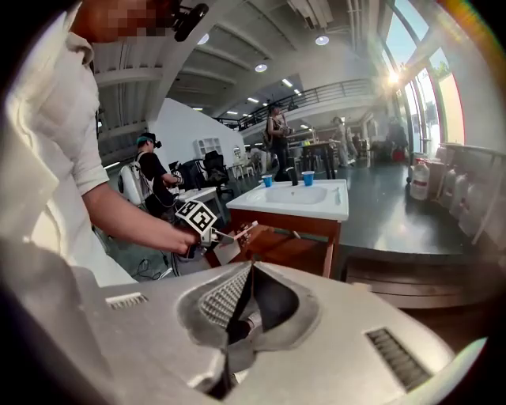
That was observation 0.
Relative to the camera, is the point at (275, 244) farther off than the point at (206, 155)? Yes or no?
No

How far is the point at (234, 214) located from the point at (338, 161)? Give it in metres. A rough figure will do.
Approximately 4.0m

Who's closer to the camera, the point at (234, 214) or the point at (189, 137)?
The point at (234, 214)

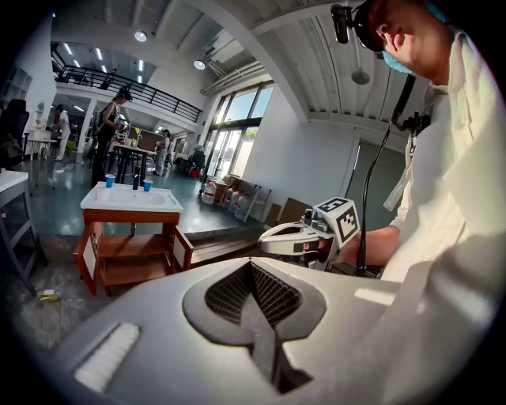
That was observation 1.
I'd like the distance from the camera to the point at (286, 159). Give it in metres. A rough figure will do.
Approximately 2.4m

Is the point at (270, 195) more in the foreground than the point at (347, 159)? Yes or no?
No

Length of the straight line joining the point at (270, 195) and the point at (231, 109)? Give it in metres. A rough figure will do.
Approximately 4.2m

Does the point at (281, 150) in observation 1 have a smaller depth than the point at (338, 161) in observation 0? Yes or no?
Yes

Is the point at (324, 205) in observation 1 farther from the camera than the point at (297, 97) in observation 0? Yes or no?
No

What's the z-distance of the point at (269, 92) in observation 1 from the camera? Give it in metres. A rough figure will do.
Approximately 3.2m

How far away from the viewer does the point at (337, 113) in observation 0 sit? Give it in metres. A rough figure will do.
Approximately 3.8m

